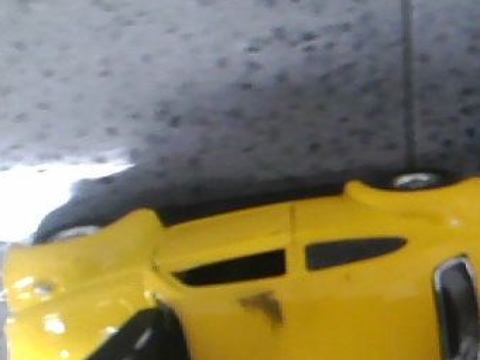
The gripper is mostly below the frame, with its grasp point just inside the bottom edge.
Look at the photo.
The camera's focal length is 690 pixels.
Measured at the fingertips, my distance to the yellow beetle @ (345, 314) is 8 millimeters.
